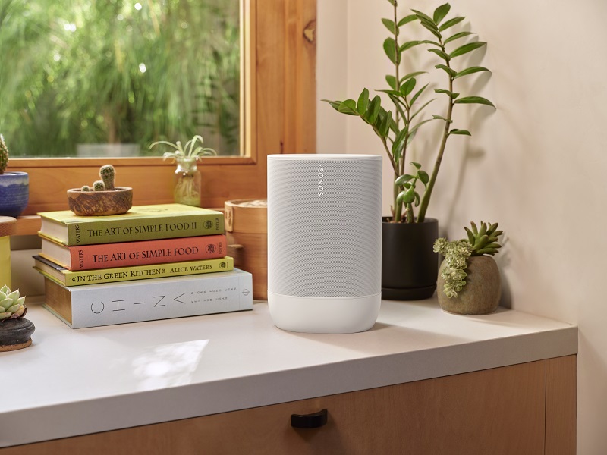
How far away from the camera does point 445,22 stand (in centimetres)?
122

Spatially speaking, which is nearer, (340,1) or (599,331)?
(599,331)

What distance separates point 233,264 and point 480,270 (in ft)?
1.34

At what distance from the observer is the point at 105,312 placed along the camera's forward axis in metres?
1.05

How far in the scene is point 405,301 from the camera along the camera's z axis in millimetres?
1228

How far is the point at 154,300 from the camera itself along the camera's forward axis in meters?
1.09

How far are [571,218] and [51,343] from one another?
78 centimetres

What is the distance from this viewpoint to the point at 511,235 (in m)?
1.16

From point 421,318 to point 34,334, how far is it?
1.92 ft

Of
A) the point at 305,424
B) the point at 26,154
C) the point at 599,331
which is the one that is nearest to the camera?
the point at 305,424

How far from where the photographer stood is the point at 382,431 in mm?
917

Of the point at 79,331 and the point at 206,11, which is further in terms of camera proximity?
the point at 206,11

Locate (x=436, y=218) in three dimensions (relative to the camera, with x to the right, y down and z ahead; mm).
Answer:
(253, -17, 1319)

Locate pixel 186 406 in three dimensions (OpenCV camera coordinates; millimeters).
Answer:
(-133, 203, 789)

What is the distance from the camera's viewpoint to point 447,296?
112 cm

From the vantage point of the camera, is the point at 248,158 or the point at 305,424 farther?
the point at 248,158

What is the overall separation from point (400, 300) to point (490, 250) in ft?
0.63

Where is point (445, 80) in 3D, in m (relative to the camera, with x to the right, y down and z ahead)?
(0.26, -0.27, 1.27)

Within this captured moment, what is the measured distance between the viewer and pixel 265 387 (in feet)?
2.72

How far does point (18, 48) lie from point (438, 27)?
812 millimetres

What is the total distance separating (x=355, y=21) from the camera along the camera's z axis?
153cm

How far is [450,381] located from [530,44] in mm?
537

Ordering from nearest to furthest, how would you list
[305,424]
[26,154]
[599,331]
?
[305,424], [599,331], [26,154]
